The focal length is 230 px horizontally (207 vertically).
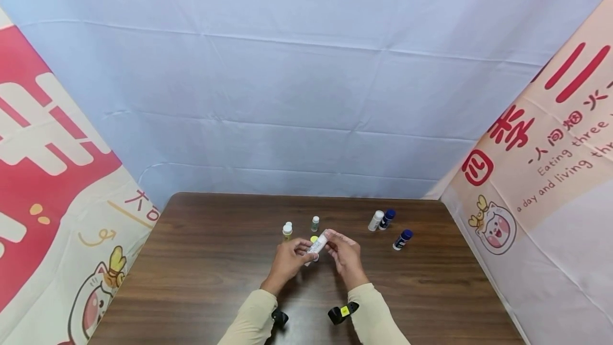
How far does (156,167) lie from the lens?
74.5cm

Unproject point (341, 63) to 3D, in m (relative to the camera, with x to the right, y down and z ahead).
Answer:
(0.084, -0.248, 0.472)

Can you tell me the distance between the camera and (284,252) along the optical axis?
20.43 inches

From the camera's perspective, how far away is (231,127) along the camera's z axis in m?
0.604

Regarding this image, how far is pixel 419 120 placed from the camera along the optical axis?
1.865 ft

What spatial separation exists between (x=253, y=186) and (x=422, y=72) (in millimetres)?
605

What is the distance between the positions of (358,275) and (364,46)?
511 millimetres

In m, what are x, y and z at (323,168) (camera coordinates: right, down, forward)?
(0.070, -0.012, 0.718)

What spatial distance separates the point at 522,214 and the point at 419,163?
0.870ft

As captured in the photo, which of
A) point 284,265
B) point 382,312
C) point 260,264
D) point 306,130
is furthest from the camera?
point 260,264

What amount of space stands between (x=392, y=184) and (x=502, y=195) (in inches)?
11.57

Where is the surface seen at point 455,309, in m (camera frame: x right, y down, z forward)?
(0.392, 0.388, 0.579)

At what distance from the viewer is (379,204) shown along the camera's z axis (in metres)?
0.852

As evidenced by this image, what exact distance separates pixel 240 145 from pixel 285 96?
0.217m

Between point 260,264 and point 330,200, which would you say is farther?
point 330,200

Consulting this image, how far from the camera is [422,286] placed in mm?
621

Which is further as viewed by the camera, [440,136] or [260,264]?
[260,264]

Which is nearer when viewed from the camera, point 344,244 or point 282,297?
point 344,244

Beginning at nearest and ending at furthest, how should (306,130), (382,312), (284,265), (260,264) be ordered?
1. (382,312)
2. (284,265)
3. (306,130)
4. (260,264)

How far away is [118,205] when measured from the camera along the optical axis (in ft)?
2.120

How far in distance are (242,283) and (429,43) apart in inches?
29.60

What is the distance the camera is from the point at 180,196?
0.837 metres

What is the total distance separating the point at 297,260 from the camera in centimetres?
51.7
